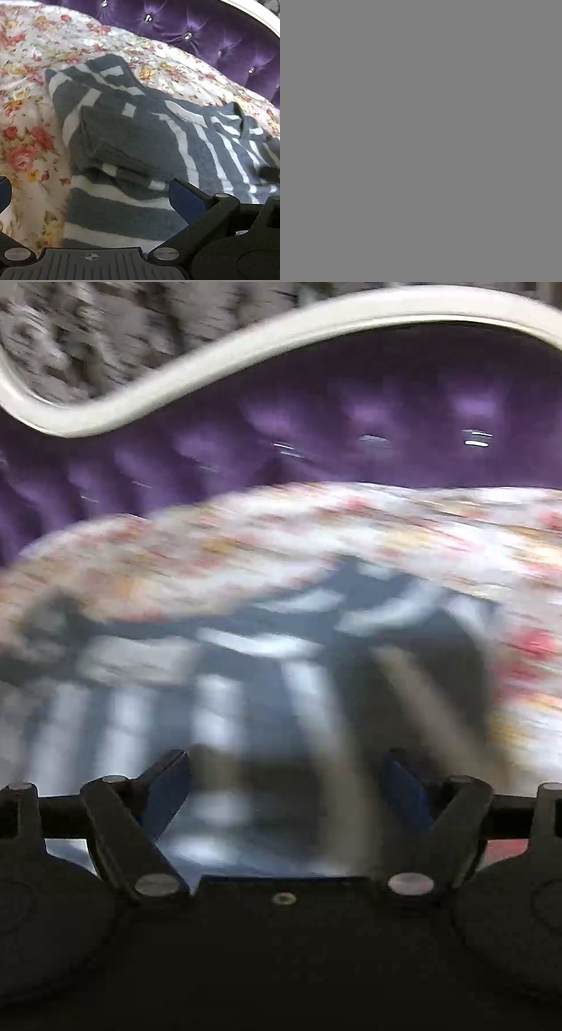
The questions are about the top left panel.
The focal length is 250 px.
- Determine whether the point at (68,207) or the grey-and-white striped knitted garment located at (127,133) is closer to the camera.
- The point at (68,207)
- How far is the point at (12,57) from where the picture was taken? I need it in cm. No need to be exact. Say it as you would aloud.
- Twenty-nine centimetres
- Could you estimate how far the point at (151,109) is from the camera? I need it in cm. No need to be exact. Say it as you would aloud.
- Twenty-nine centimetres
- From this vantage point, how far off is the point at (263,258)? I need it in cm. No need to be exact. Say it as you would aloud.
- Six centimetres
